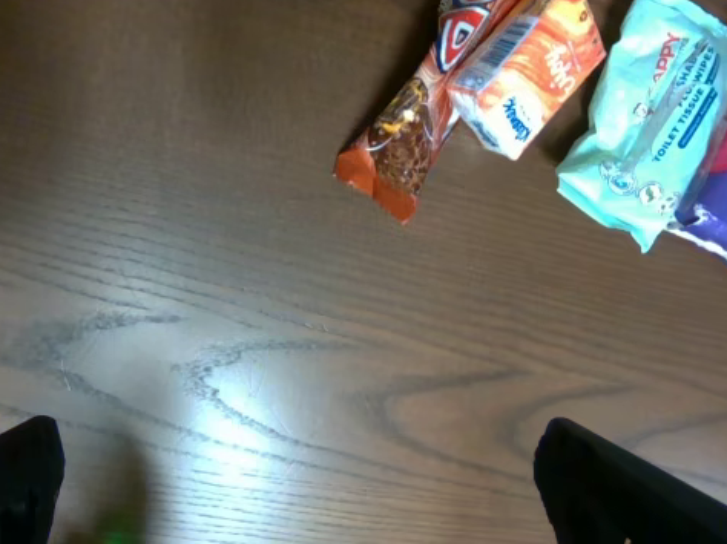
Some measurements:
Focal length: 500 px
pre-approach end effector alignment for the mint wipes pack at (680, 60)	Right: 19.4 centimeters / up: 5.7 centimeters.
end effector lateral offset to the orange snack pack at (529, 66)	Right: 11.1 centimeters.
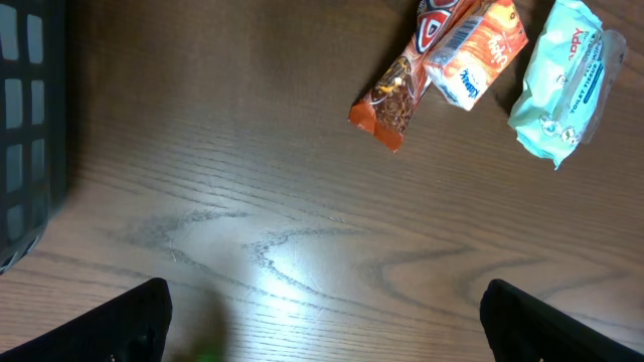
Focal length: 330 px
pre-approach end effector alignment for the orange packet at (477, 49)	Right: 11.0 centimeters / up: 5.5 centimeters.
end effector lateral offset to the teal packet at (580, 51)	Right: 20.0 centimeters.
